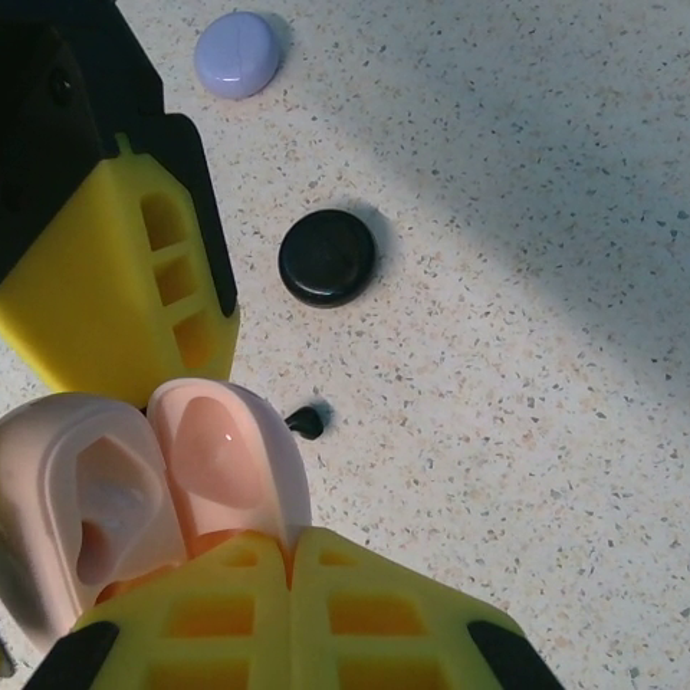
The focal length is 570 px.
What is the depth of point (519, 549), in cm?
23.9
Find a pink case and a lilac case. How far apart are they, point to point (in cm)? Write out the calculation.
Pink case: pixel (72, 503), depth ≈ 7.7 cm
Lilac case: pixel (237, 55), depth ≈ 30.6 cm
Gap across the image ≈ 18.3 cm
Depth gap = 30.6 - 7.7 = 22.9 cm
Distance = √(gap across the image² + depth gap²) = √(18.3² + 22.9²) = 29.3 cm
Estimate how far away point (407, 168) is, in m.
0.286
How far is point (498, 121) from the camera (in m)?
0.278
